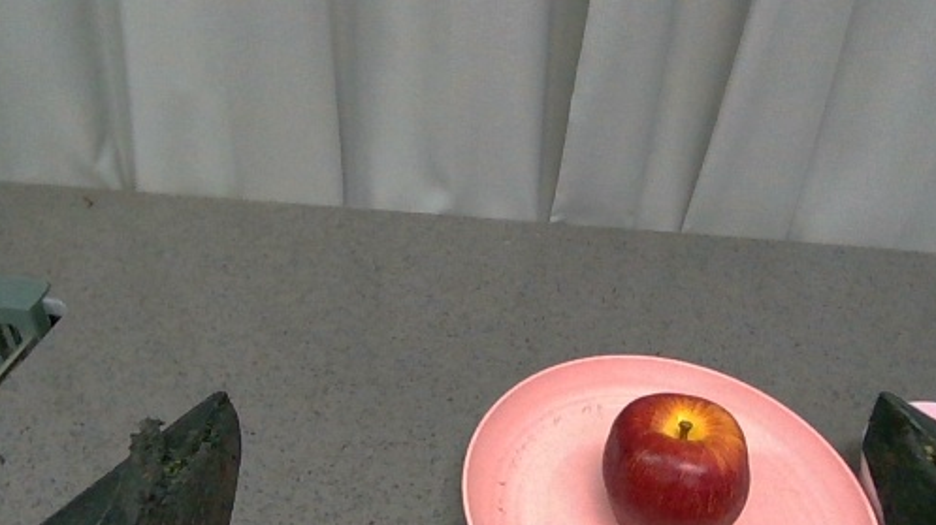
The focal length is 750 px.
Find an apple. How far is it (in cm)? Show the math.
Location: (675, 456)
Opposite edges: (603, 475), (748, 475)
Size in pixels = 748 - 603 = 145 px
True size ≈ 7.3 cm
Distance = focal length · true size / size in pixels = 750 · 7.3 / 145 = 37.8 cm
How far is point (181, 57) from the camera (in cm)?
67.0
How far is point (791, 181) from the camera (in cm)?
68.6
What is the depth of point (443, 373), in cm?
53.8
